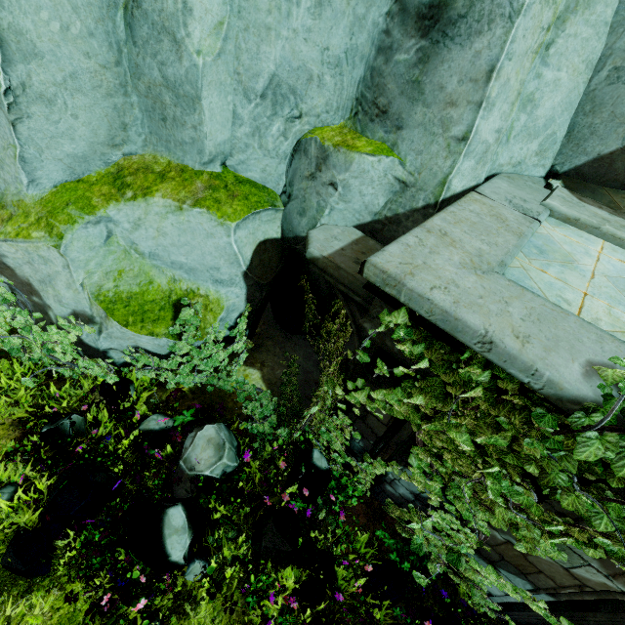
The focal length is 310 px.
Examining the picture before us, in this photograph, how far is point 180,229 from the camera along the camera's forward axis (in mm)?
4316

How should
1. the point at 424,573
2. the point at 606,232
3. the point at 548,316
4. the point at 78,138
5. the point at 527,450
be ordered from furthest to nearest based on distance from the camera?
1. the point at 424,573
2. the point at 78,138
3. the point at 606,232
4. the point at 548,316
5. the point at 527,450

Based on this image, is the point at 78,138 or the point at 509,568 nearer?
the point at 509,568

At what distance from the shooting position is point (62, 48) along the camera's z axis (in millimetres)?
3277

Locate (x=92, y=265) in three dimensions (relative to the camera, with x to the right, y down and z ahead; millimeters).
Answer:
(-2973, -639, 4219)

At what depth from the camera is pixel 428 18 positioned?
323 centimetres

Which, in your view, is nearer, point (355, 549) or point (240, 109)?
point (240, 109)

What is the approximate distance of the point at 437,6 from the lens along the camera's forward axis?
3141 mm

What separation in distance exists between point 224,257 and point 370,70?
3059mm

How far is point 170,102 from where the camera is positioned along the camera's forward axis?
3863 mm

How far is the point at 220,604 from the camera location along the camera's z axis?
140 inches

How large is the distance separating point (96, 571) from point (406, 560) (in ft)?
12.9

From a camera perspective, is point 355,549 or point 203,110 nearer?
point 203,110

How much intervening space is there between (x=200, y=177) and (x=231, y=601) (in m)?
5.24

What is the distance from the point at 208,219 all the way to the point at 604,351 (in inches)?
168

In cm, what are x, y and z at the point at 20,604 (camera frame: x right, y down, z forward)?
(-288, 288, 308)

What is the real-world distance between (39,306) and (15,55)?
10.2 feet

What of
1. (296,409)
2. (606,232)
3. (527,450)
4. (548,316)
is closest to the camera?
(527,450)

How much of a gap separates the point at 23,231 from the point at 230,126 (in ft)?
9.76

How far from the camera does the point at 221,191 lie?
439cm

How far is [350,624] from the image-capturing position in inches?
140

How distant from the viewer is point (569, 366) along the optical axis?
6.36 feet

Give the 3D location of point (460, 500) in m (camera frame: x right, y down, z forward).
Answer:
(1.52, 1.94, 3.22)
